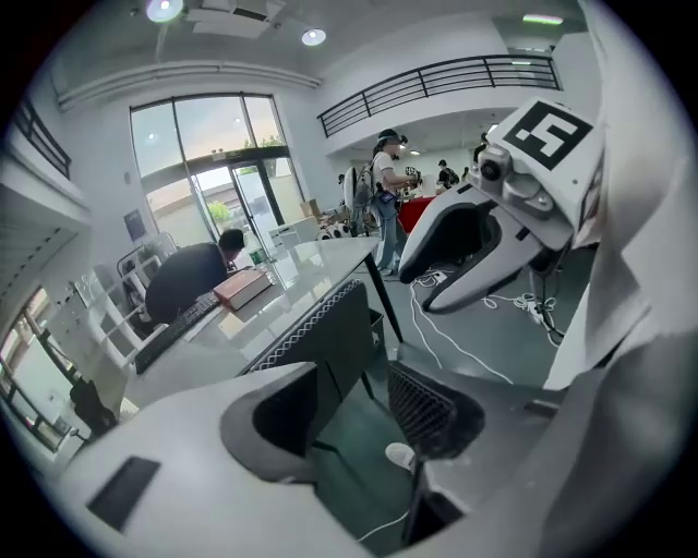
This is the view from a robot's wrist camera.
So is the spot at pixel (x=303, y=292) further from the camera than 37 cm, would you say?
A: Yes
B: No
A
So is the spot at pixel (x=236, y=201) further from the camera than 600 cm, would you say?
A: No
B: Yes
A
So is the spot at pixel (x=327, y=220) further from the camera than 950 cm, would you say?
A: Yes
B: No
B
So is the spot at pixel (x=236, y=207) further from the camera than 100 cm, would you say?
A: No
B: Yes
B
So is the spot at pixel (x=247, y=280) further from the camera than 33 cm, would you say?
A: No
B: Yes
B
So is the spot at pixel (x=205, y=223) further from the camera than 600 cm, would you say?
A: No
B: Yes
A
